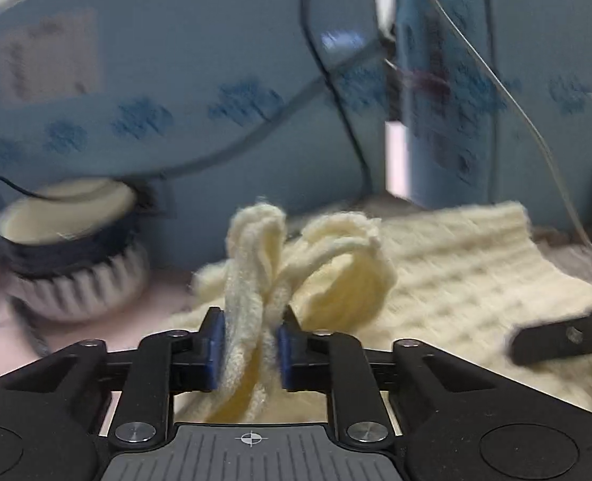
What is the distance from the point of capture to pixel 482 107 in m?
0.26

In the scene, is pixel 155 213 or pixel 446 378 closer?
pixel 446 378

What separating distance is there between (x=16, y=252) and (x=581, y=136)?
461 mm

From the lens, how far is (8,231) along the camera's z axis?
24.3 centimetres

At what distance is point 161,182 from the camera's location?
0.31m

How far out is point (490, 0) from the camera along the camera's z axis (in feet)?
0.73

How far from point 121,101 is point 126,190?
0.257 feet

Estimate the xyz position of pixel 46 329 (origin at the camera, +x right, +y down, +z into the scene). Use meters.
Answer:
(-0.183, 0.070, 0.248)

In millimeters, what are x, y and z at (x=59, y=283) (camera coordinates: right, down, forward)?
(-164, 33, 241)

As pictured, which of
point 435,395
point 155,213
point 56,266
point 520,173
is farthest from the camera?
point 155,213

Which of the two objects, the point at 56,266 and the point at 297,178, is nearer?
the point at 56,266

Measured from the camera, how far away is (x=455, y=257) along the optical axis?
0.630ft

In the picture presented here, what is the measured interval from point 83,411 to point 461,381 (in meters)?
0.08

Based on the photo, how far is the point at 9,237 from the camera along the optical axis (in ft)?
0.78

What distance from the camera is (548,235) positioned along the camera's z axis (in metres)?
0.28

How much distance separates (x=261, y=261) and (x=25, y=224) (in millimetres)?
242

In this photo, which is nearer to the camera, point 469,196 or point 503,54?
point 503,54

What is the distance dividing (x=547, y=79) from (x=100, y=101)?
37.1 centimetres

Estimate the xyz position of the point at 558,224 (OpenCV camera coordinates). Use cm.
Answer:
(23.7, -1.0, 29.9)

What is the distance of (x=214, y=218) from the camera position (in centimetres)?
31.7

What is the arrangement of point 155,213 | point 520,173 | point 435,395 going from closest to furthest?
1. point 435,395
2. point 520,173
3. point 155,213

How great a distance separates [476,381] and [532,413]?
0.056ft

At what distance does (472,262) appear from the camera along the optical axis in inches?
7.51
